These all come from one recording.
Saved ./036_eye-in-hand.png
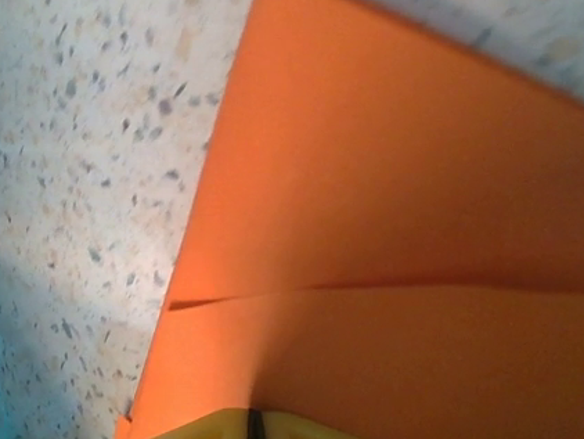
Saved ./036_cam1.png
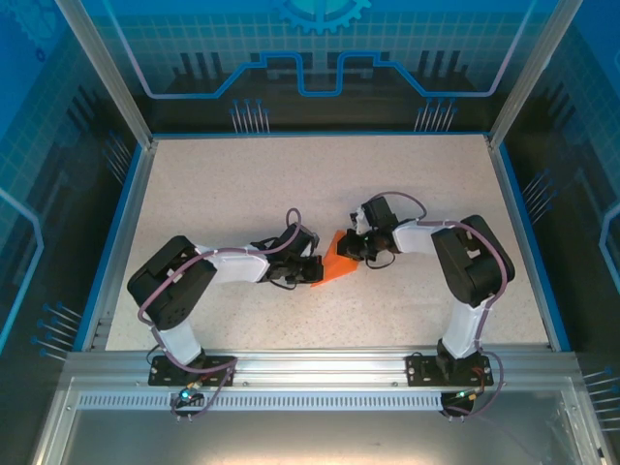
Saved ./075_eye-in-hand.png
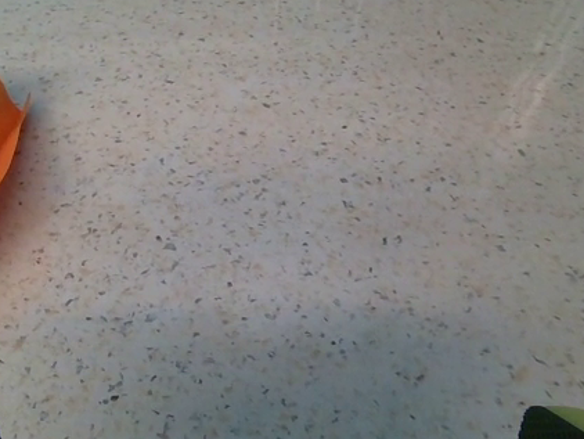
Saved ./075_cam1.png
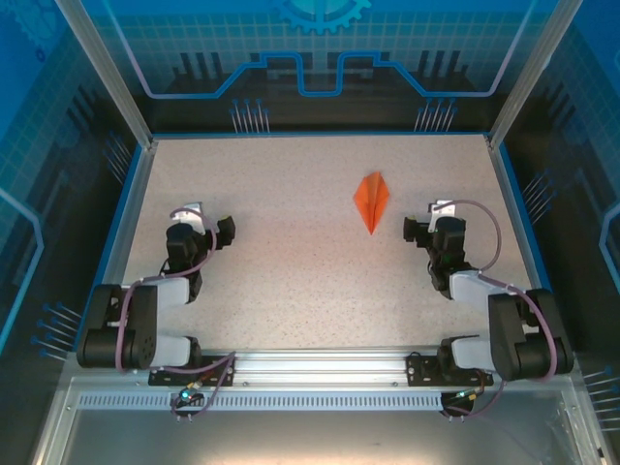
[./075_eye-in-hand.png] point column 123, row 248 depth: 22.8 cm
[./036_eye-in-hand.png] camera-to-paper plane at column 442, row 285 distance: 6.8 cm
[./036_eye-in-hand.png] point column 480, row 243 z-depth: 6.5 cm
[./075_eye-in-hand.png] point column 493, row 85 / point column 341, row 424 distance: 23.0 cm
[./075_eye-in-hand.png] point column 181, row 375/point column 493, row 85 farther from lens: point column 493, row 85
